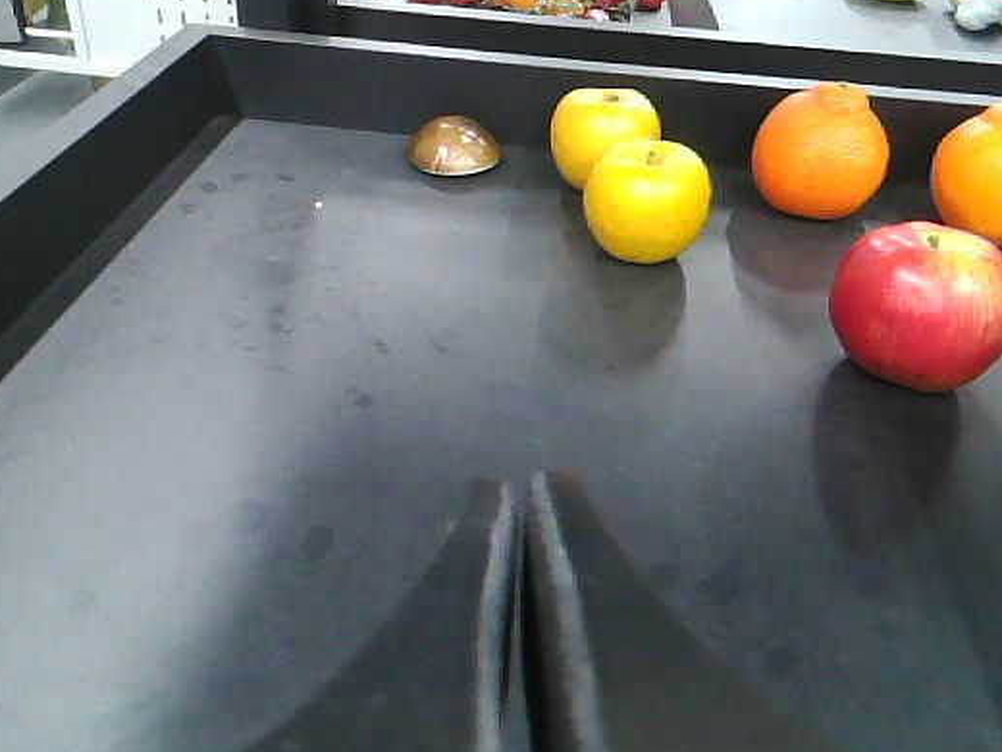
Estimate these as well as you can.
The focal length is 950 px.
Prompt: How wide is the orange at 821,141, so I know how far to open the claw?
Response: Looks like 3.8 in.

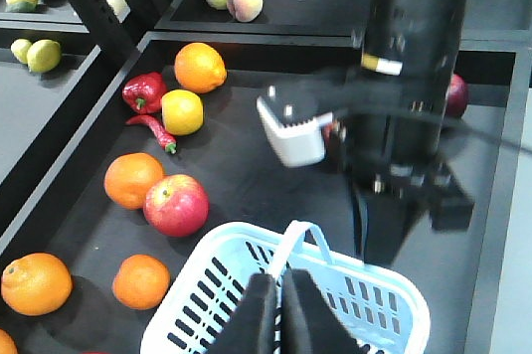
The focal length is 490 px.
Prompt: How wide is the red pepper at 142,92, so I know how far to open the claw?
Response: Looks like 3.2 in.

